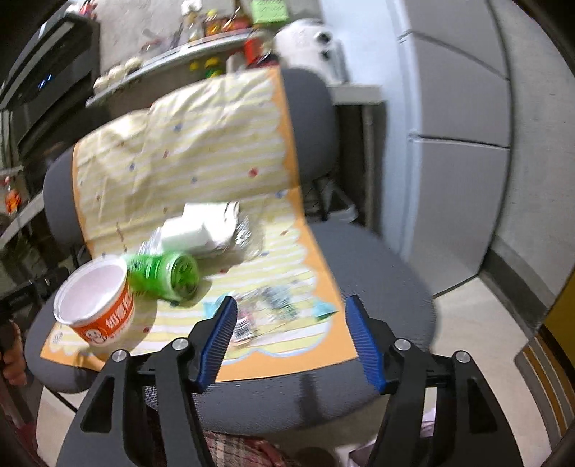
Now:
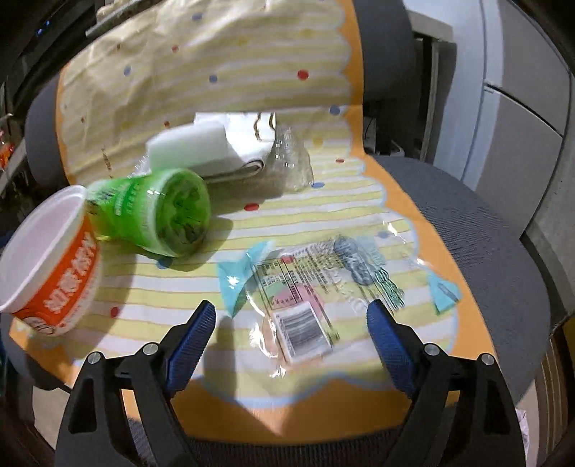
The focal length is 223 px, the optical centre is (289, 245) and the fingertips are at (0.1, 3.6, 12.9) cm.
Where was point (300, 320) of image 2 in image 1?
[242, 324]
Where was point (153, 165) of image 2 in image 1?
[163, 247]
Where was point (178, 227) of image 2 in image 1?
[182, 285]
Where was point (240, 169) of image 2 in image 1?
[214, 250]
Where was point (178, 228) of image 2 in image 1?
[182, 285]
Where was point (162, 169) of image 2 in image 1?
[170, 252]
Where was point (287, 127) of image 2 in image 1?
[246, 214]
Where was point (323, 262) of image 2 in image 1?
[258, 299]
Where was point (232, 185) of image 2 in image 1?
[212, 258]
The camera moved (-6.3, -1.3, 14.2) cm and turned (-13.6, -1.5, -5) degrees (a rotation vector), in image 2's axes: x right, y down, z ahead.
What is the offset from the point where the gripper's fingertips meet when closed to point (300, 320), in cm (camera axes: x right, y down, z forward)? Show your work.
Same point in image 1: (242, 324)
Lens distortion: too large to triangulate
Depth by eye ≈ 12.8 cm
Right of the camera ≈ 0.6 cm
Down from the camera ≈ 4.5 cm
From the fingertips = (right, down, depth) - fingertips = (0.6, 4.5, 12.8) - (0.1, 3.6, 12.9) = (0.5, 0.9, -0.1) cm
Is that point where the fingertips would close? yes
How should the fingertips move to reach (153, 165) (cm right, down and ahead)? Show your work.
Same point in image 1: (163, 247)
Lens distortion: too large to triangulate
Depth by eye ≈ 15.4 cm
Right of the camera ≈ -11.5 cm
Down from the camera ≈ -6.8 cm
From the fingertips = (right, down, depth) - fingertips = (-11.5, -6.8, 15.4) - (0.1, 3.6, 12.9) = (-11.6, -10.4, 2.5) cm
Is that point where the fingertips would close? no
